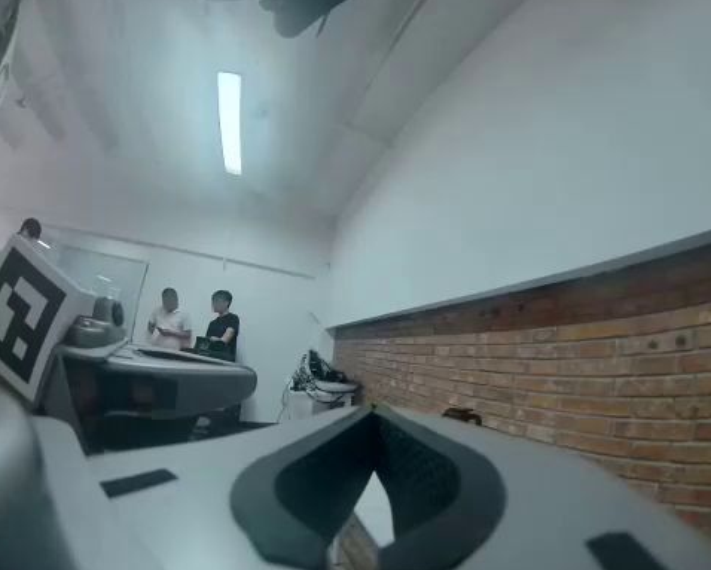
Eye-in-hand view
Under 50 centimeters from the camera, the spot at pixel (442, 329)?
no
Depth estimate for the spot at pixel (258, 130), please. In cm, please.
Around 193.4 centimeters.
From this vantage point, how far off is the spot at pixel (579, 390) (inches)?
Around 17.6 inches.
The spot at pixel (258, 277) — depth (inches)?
It's about 110.1 inches away.
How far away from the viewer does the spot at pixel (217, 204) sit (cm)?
Roughly 277.9 centimeters.
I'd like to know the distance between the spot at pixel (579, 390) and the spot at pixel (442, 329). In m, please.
They're about 0.713 meters apart.
